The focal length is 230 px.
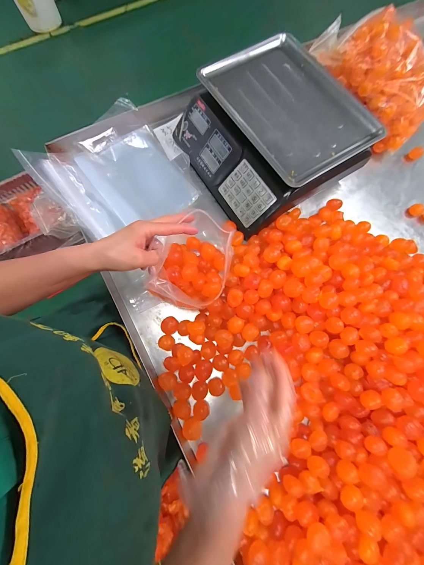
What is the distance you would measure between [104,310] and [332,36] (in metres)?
0.85

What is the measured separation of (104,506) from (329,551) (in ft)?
1.20

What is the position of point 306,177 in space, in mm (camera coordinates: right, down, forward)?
(169, -188, 415)

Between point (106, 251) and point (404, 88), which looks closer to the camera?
point (106, 251)

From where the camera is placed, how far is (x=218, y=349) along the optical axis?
0.46 meters

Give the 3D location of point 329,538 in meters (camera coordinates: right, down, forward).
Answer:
(0.168, 0.365, 0.330)

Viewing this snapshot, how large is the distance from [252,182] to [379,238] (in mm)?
311

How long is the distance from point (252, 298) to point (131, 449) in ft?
0.94

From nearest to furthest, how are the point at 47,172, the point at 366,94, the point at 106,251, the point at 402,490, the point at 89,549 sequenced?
the point at 89,549
the point at 106,251
the point at 402,490
the point at 47,172
the point at 366,94

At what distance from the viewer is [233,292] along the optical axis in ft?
1.41

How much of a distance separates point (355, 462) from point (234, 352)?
0.823 ft

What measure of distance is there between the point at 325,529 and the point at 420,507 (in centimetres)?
15.6

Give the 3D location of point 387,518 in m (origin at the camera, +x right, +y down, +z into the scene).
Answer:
(0.261, 0.352, 0.346)

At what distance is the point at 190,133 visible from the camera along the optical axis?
53.8 centimetres

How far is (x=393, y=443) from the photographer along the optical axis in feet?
1.19

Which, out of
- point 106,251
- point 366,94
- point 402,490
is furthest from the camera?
point 366,94

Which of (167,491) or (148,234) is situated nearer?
(148,234)

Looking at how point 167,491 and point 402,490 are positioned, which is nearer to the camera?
point 402,490

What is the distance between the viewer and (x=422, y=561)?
0.35m

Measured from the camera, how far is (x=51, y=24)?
1720 mm

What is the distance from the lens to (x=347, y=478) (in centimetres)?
35.6

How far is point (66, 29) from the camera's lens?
1.77m

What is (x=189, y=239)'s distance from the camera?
1.592 feet
